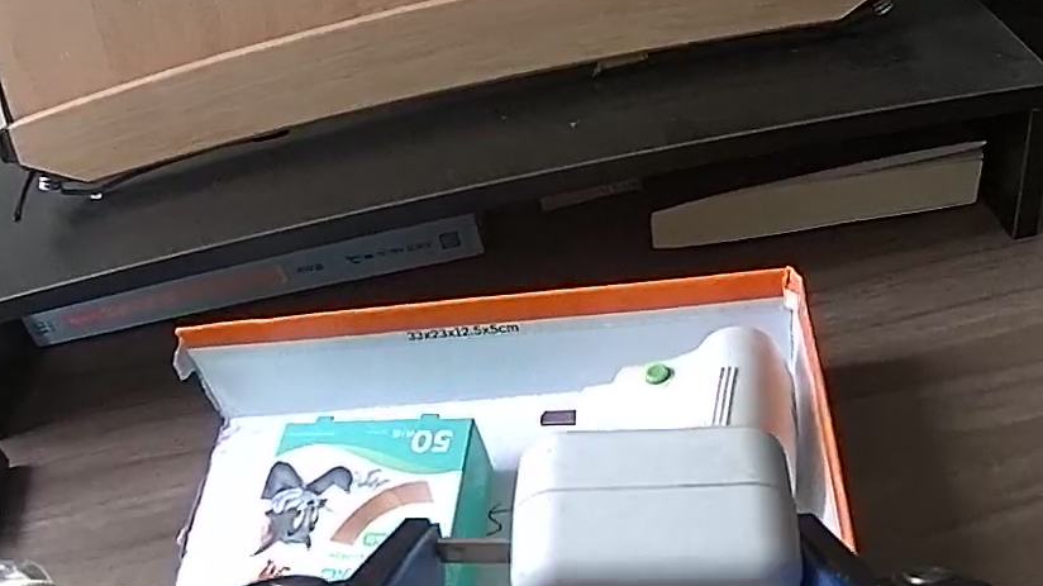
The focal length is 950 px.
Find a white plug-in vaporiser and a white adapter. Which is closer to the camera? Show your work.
White plug-in vaporiser: at (734, 375), depth ≈ 27.0 cm
White adapter: at (657, 546), depth ≈ 11.2 cm
Comparison: 11.2 < 27.0
Answer: white adapter
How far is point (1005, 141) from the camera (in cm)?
35.7
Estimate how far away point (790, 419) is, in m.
0.272
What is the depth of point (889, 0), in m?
0.356
